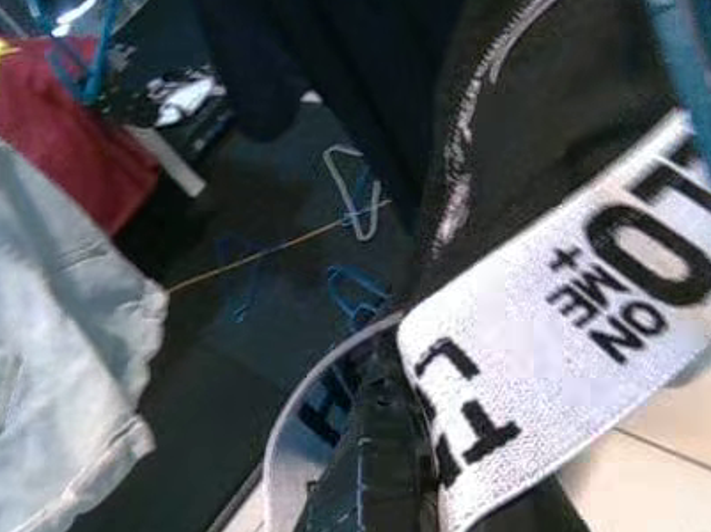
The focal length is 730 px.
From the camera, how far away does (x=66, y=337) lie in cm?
47.5

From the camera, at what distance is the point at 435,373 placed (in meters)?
0.082

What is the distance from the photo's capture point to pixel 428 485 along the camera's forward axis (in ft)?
0.231

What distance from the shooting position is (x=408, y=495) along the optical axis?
0.069 metres

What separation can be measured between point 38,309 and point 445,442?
1.500ft

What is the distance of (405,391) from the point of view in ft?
0.254

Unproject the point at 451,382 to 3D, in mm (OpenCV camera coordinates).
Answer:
(11, 13, 81)

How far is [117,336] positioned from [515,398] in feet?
1.803

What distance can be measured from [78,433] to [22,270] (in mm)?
119

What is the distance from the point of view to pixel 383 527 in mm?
66

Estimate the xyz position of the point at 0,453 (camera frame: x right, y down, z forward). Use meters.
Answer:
(-0.218, 0.115, 0.432)

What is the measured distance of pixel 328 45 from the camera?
2.338 feet

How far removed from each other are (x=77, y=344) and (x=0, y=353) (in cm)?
4.7

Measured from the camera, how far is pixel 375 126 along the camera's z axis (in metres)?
0.783

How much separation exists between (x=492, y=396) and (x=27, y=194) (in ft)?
1.756

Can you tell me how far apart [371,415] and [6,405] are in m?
0.435

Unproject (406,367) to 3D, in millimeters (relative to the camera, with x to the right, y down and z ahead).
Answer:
(6, 12, 83)

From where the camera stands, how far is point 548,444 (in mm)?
75
